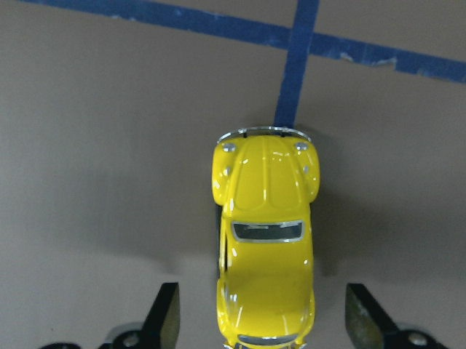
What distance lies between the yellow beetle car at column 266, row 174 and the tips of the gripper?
6.2 cm from the fingertips.
